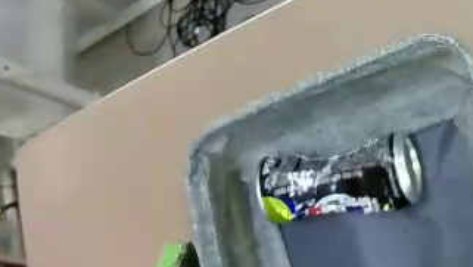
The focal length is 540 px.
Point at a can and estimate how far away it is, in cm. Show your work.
Position in the image: (370, 179)
Edges: (257, 196), (420, 167)
Apparent size = √((420 - 257)² + (196 - 167)²) = 166 px
Physical size ≈ 12.3 cm
Distance = focal length × physical size / apparent size = 540 × 12.3 / 166 = 40.0 cm
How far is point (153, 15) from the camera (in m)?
1.81
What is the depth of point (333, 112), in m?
0.41
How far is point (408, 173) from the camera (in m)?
0.38
